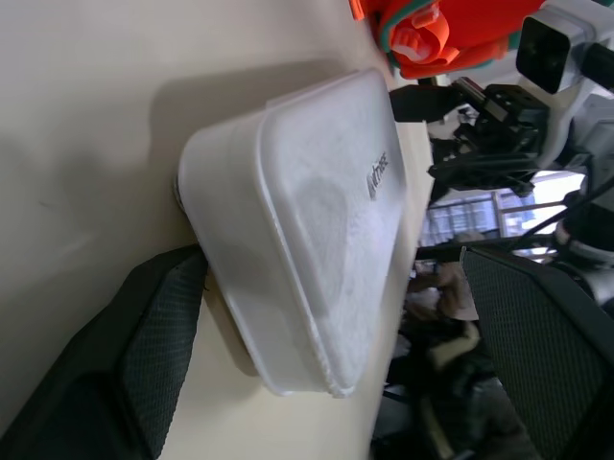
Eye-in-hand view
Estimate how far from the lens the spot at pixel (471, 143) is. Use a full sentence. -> The distance from the camera to the spot at pixel (471, 143) is 26.4cm.
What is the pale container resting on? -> It is resting on a light-coloured tabletop.
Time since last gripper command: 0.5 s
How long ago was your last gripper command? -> 0.5 seconds ago
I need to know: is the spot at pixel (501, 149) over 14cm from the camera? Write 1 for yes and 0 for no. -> 1
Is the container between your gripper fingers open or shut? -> Shut
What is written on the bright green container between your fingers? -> The container is white, not green
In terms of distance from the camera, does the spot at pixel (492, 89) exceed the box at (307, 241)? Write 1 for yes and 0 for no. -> 1
